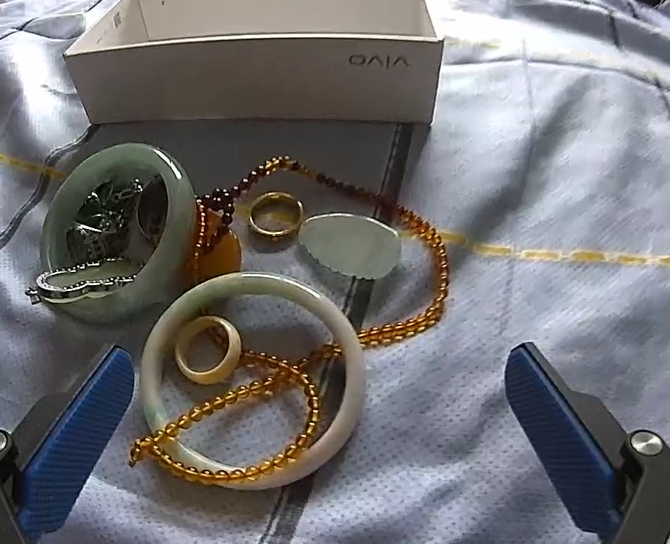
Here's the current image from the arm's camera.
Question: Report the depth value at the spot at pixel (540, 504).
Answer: 0.109 metres.

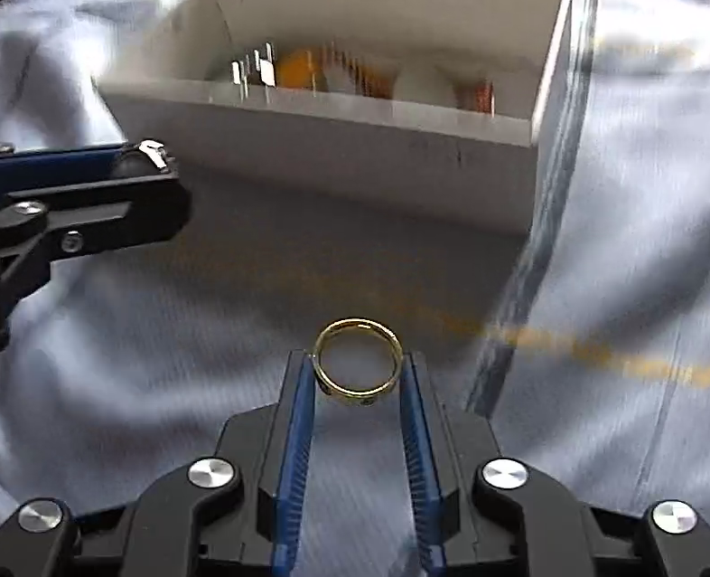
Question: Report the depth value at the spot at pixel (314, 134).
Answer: 0.180 metres.

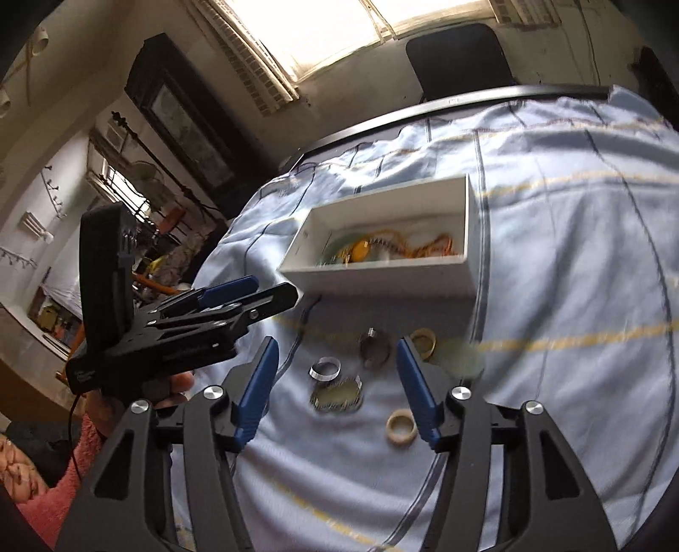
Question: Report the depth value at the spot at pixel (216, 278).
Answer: 0.416 metres.

